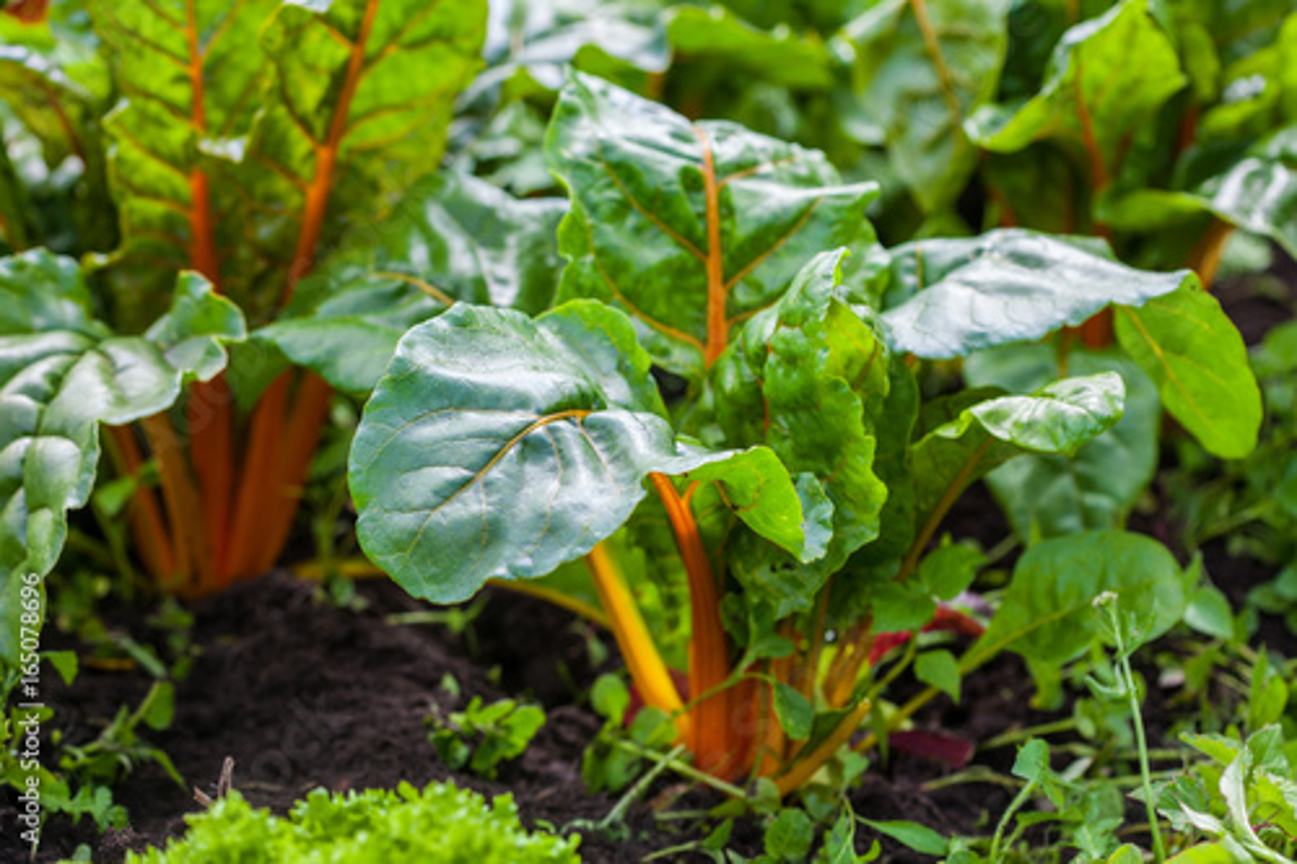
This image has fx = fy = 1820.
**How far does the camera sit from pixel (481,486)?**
62.1 cm

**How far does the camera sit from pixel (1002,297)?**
70.8 cm

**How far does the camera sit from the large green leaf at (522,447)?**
63.3 cm

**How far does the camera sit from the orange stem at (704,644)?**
73.3 cm

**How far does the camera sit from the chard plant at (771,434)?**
68.8 cm

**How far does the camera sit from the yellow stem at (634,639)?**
76.5 cm

